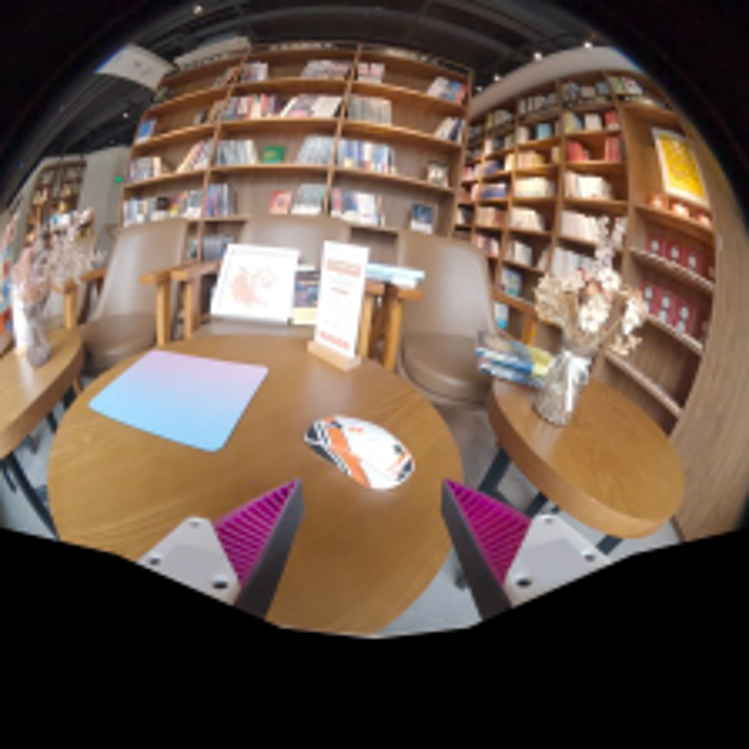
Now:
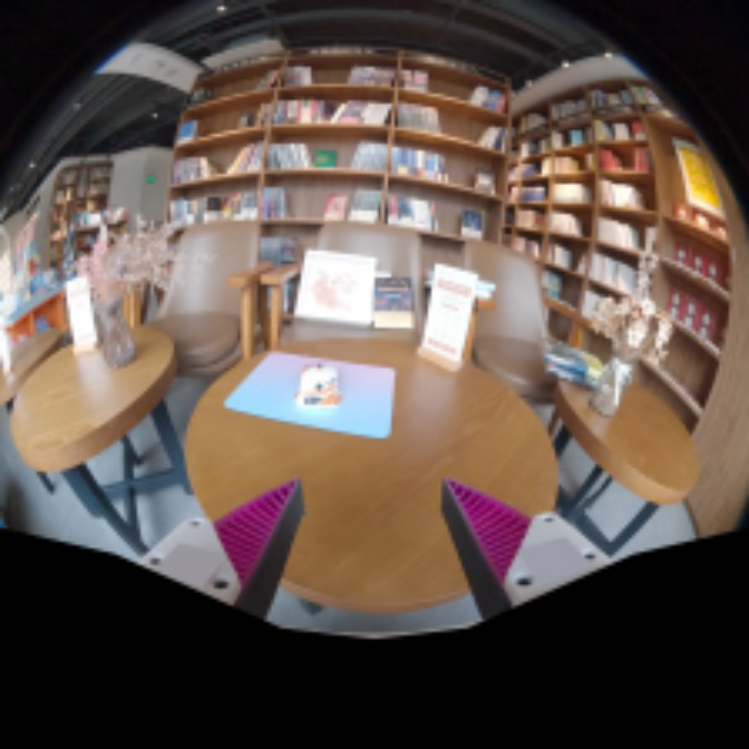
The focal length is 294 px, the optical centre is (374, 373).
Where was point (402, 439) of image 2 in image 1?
[238, 452]
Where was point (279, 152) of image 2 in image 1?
[226, 148]
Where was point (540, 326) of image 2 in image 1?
[486, 320]
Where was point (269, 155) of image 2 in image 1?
[217, 152]
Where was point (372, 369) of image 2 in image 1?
[241, 367]
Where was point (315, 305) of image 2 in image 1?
[233, 303]
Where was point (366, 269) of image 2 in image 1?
[288, 262]
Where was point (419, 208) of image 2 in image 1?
[364, 202]
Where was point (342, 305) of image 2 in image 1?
[260, 302]
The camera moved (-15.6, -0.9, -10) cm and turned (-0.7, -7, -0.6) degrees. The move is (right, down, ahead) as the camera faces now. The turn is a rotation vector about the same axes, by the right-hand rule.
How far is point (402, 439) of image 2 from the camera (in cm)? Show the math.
Same point in image 1: (238, 452)
Lens distortion: too large to triangulate
Estimated depth: about 40.8 cm
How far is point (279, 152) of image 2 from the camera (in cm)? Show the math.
Same point in image 1: (226, 148)
Lens distortion: too large to triangulate
Estimated depth: about 147.0 cm
